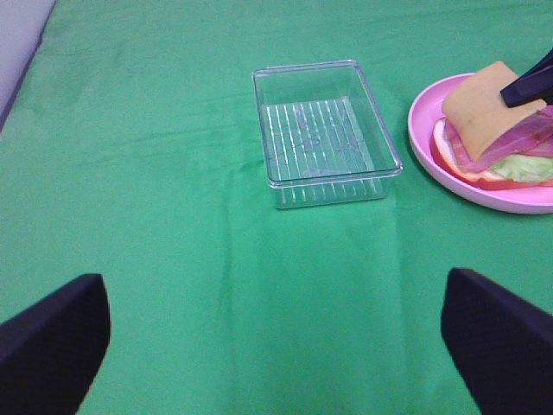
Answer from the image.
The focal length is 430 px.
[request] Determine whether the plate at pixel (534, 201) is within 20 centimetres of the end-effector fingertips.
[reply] No.
